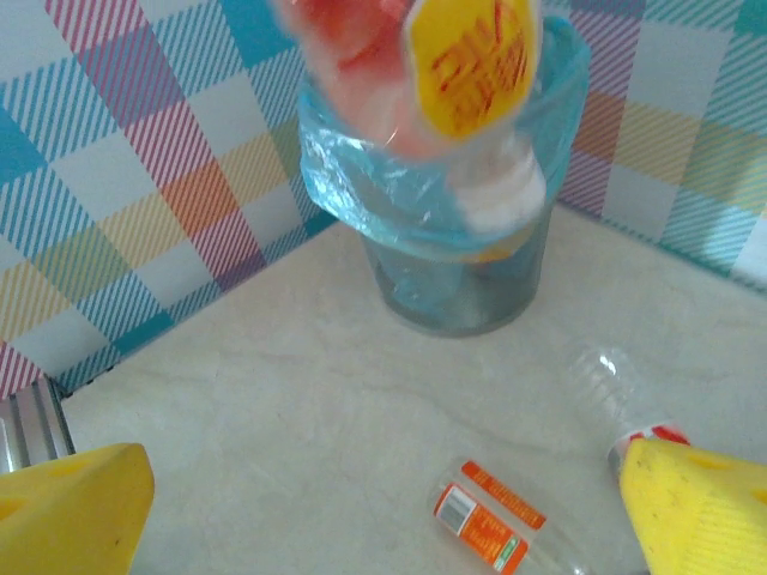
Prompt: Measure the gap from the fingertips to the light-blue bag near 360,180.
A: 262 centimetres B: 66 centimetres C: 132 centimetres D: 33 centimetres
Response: D: 33 centimetres

